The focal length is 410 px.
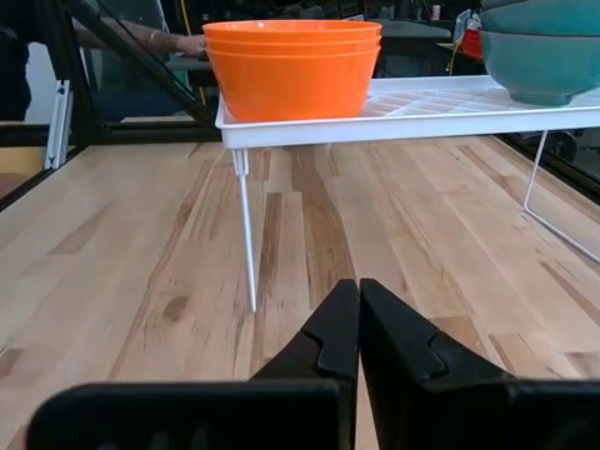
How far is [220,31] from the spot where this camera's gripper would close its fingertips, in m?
0.21

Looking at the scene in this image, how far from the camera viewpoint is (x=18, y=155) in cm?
70.8

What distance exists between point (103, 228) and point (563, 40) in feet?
1.52

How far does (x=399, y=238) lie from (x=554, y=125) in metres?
0.19

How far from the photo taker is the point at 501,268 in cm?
37.1

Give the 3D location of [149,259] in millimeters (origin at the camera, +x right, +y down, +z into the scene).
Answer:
(-147, 34, 405)

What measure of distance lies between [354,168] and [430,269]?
265mm

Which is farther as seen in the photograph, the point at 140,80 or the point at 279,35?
the point at 140,80

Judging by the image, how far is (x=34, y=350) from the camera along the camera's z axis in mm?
303

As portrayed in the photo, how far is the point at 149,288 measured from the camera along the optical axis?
1.196 feet

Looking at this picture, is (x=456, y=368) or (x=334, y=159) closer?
(x=456, y=368)

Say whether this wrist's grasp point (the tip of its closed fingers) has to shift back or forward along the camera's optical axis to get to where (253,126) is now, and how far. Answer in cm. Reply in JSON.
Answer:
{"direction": "forward", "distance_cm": 15.0}

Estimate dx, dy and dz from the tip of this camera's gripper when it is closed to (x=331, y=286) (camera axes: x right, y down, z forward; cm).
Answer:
(1.2, 3.6, 24.8)

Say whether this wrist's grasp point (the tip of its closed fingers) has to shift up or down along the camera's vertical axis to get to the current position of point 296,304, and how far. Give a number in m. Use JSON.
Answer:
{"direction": "down", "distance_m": 0.047}

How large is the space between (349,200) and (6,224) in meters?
0.40

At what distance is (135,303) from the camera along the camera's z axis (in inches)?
13.69

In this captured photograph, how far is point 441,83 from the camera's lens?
38.7cm

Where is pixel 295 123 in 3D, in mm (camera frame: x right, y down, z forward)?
(-2, -65, 259)

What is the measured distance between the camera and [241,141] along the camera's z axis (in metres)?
0.26

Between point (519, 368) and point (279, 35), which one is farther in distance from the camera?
point (519, 368)

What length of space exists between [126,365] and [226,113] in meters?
0.19

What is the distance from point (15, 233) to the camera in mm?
458

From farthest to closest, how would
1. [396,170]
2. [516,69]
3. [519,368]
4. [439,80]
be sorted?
[396,170]
[439,80]
[516,69]
[519,368]

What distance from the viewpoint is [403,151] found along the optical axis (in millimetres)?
659

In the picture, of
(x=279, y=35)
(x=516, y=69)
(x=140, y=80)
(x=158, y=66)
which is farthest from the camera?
(x=140, y=80)

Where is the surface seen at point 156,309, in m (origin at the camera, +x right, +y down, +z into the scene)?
(-0.117, 0.070, 0.339)

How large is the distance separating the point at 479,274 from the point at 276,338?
197 millimetres
